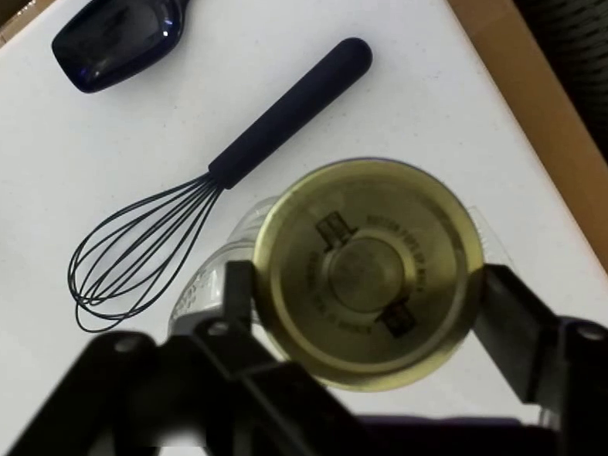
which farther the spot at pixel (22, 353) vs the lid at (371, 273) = spot at pixel (22, 353)
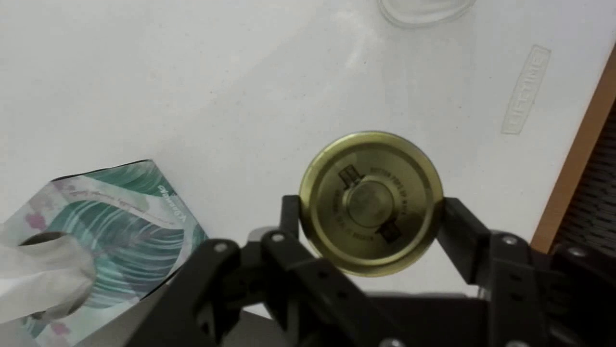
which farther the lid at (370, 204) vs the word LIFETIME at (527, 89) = word LIFETIME
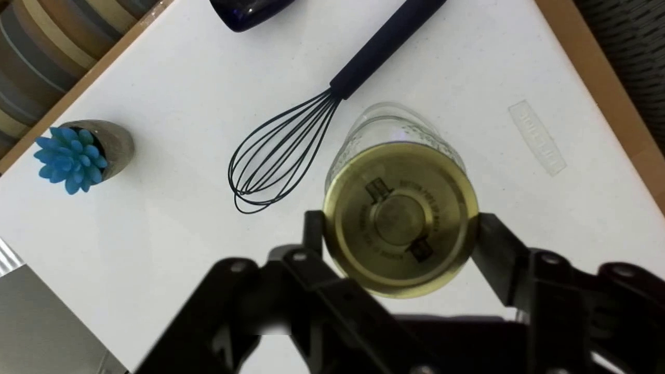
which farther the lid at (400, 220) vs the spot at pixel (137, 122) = spot at pixel (137, 122)
